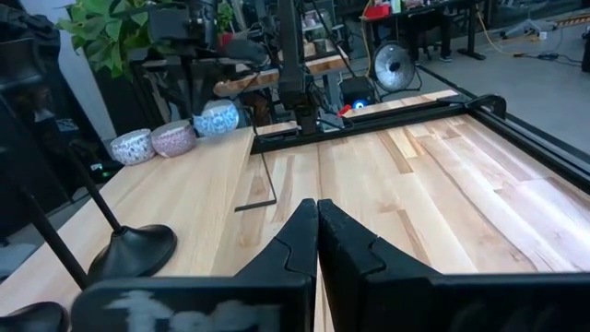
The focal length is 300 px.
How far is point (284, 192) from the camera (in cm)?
56.2
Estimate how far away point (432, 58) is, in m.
4.257
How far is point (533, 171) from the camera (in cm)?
45.5
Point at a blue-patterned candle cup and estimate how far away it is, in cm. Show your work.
Pixel: (216, 123)
Opposite edges: (194, 121), (238, 113)
Size in pixels = √((238 − 194)² + (121 − 113)²) = 45 px
Physical size ≈ 7.1 cm
Depth = focal length × physical size / size in pixels = 300 × 7.1 / 45 = 47.3 cm
